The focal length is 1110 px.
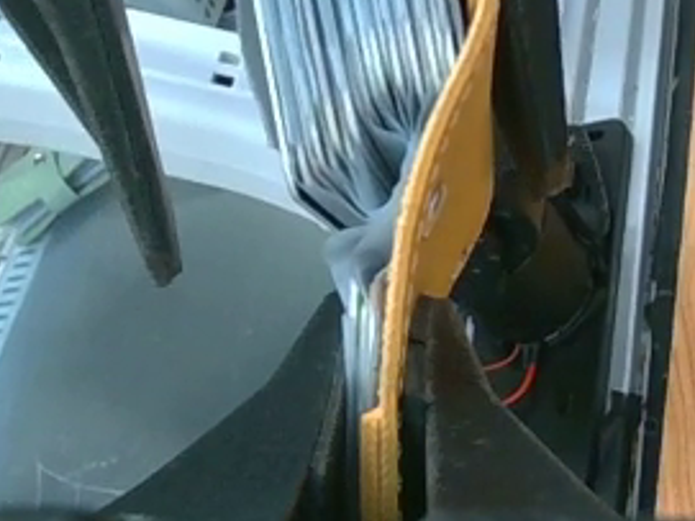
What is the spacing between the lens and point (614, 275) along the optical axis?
0.506 metres

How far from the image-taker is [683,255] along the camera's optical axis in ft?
1.638

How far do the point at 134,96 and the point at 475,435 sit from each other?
92 mm

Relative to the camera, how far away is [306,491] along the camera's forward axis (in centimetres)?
8.4

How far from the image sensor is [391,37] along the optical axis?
0.137 metres

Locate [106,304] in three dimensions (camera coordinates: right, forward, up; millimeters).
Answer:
(-155, 740, -27)

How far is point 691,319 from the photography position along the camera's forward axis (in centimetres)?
48.0

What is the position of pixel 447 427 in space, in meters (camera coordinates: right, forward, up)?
(0.009, 0.098, -0.014)

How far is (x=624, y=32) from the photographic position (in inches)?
23.47

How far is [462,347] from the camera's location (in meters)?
0.123

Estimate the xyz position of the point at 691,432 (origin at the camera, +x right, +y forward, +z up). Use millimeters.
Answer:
(143, 453, -71)

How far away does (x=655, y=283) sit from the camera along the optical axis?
0.507 meters

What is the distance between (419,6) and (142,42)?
0.314 meters

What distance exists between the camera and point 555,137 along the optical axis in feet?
0.590
